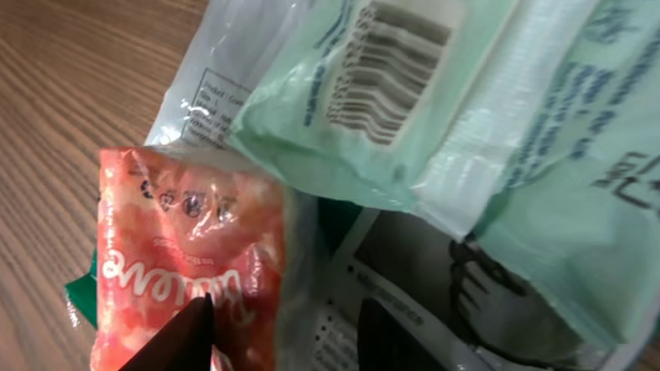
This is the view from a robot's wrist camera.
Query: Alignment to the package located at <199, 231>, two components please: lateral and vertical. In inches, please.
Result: 0.7 inches to the left and 0.8 inches up.
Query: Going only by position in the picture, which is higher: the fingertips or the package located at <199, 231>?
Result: The package located at <199, 231>.
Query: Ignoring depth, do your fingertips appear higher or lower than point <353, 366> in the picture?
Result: Higher.
